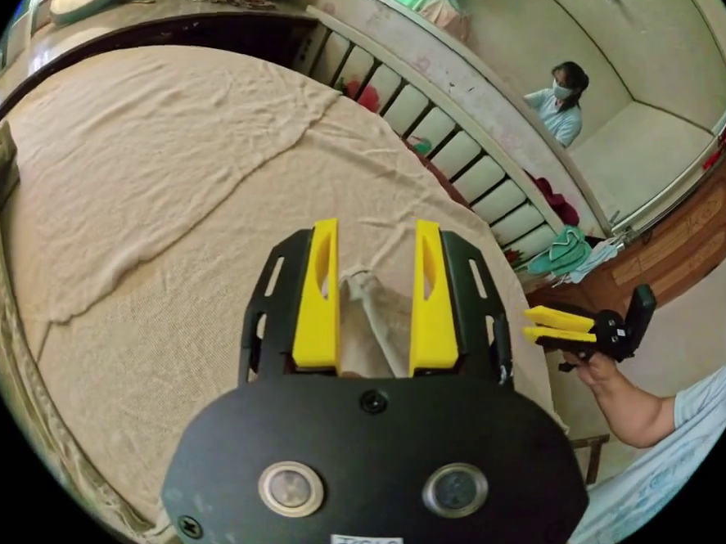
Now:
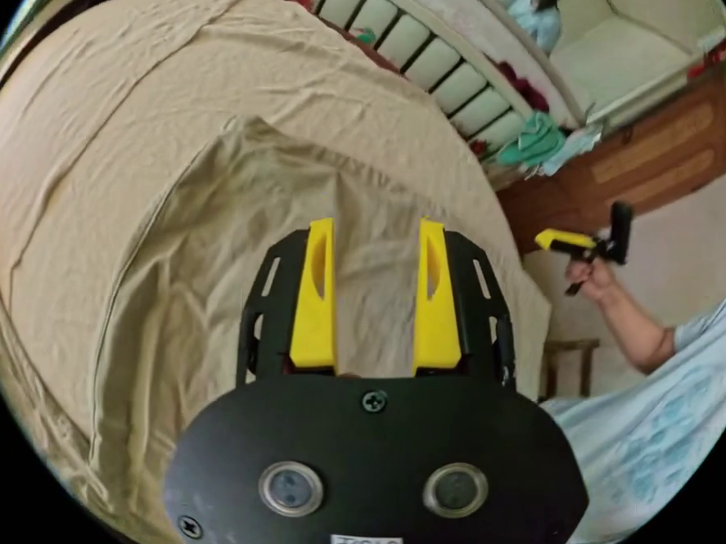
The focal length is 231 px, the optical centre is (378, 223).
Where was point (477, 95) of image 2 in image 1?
[516, 209]
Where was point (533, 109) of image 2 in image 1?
[565, 224]
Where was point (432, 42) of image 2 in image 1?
[482, 158]
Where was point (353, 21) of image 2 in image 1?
[413, 130]
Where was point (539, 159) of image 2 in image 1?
[567, 269]
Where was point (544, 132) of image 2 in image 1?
[573, 245]
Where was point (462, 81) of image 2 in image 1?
[504, 196]
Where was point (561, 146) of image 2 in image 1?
[588, 255]
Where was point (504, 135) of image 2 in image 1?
[536, 246]
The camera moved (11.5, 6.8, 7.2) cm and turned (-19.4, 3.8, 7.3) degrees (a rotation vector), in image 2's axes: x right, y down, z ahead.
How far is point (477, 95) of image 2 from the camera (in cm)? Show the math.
In image 1: (516, 209)
Lens distortion: too large to triangulate
Depth ~ 74.5 cm
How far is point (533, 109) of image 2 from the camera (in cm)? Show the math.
In image 1: (565, 224)
Lens distortion: too large to triangulate
Depth ~ 67.2 cm
